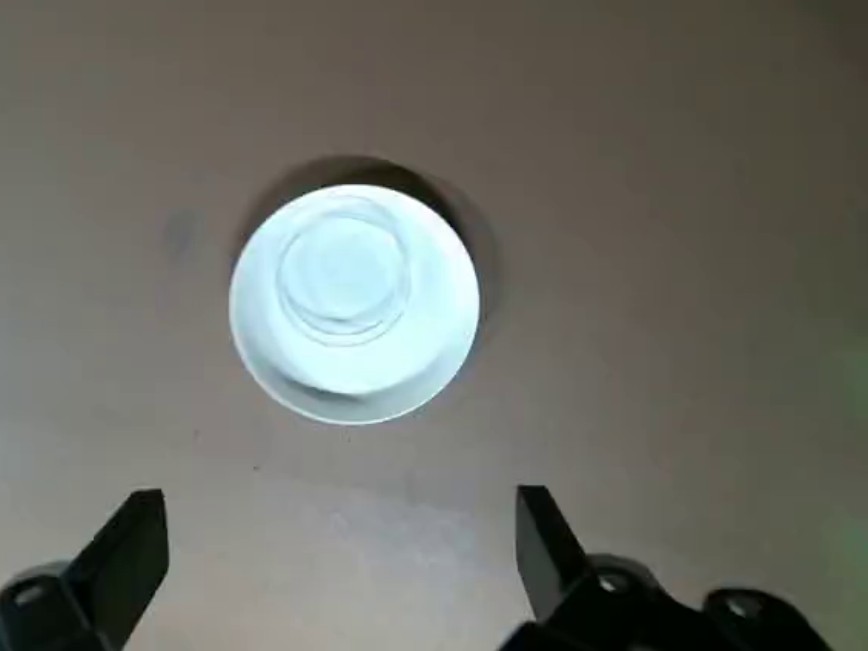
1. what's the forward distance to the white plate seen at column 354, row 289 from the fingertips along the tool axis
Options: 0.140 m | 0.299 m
0.299 m
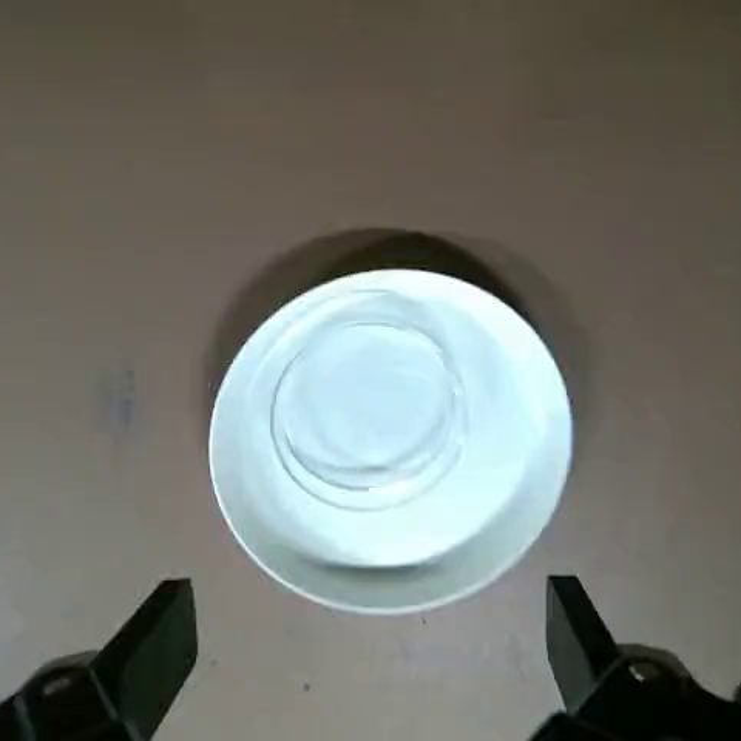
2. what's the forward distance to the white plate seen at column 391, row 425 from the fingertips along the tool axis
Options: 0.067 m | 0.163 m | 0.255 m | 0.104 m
0.163 m
